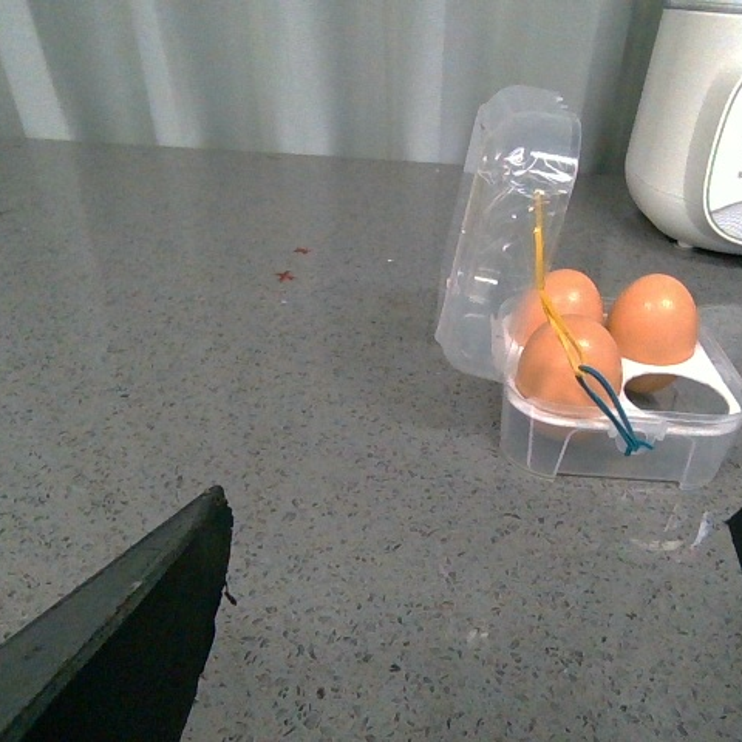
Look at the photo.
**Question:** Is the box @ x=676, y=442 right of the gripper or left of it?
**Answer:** right

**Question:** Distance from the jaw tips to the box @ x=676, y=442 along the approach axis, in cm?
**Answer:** 13 cm

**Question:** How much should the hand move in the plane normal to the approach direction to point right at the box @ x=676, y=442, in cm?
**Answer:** 9 cm right / 8 cm down

